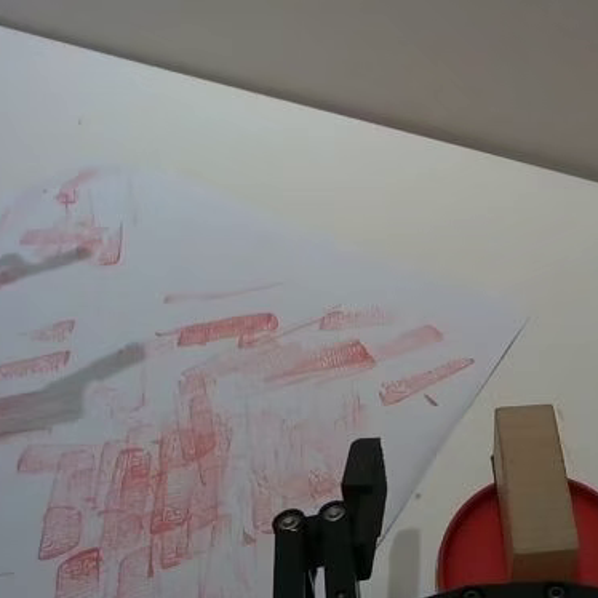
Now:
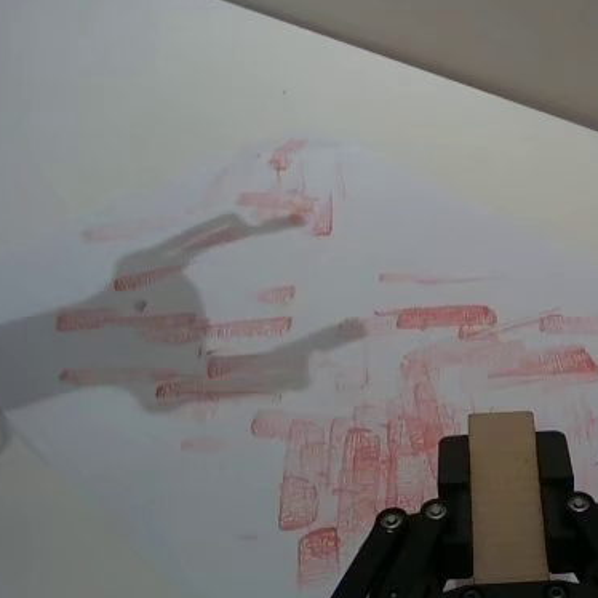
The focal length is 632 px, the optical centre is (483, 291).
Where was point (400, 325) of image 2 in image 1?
[181, 343]
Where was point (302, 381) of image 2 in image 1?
[76, 412]
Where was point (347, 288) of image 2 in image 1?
[130, 314]
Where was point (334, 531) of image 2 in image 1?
[97, 552]
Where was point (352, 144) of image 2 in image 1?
[147, 169]
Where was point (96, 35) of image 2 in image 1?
out of view
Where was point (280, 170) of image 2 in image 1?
[69, 203]
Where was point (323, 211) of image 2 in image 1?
[112, 240]
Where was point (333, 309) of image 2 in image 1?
[113, 337]
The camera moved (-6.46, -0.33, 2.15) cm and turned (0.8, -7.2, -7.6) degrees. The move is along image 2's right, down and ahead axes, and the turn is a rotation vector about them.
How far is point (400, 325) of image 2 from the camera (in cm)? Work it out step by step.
Same point in image 1: (181, 343)
Lens distortion: small
With the camera's turn undone = (181, 343) rotated by (-0.8, 7.2, 7.6) degrees = (269, 316)
Disparity in x = 269 - 400 = -131 px
Pixels from centre = 269 - 483 = -214 px
Depth = (focal length · move right - pixels from centre · move ahead) / disparity = (632 · (-6.46) - (-214) · 2.15) / (-131) = (-4082.72 - (-460.1)) / (-131) = -3622.62 / (-131) = 27.7 cm
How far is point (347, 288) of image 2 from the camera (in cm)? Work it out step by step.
Same point in image 1: (130, 314)
Lens distortion: small
With the camera's turn undone = (130, 314) rotated by (-0.8, 7.2, 7.6) degrees = (227, 282)
Disparity in x = 227 - 347 = -120 px
Pixels from centre = 227 - 483 = -256 px
Depth = (focal length · move right - pixels from centre · move ahead) / disparity = (632 · (-6.46) - (-256) · 2.15) / (-120) = (-4082.72 - (-550.4)) / (-120) = -3532.32 / (-120) = 29.4 cm
